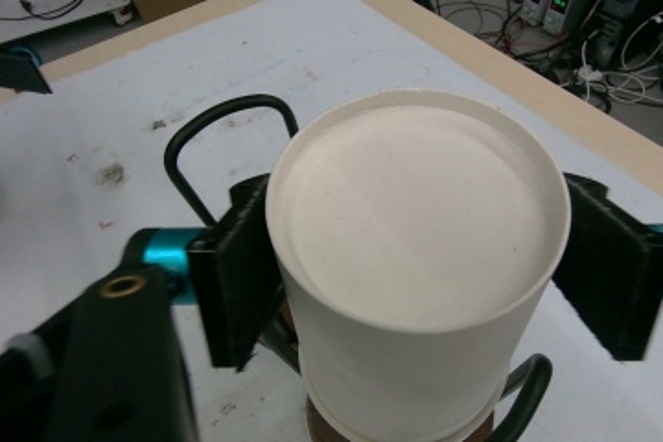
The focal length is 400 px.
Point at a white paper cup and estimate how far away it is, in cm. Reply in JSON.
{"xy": [420, 212], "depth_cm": 8.6}
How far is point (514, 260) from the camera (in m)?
0.079
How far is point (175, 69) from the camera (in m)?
0.434
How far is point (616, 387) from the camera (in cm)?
23.9
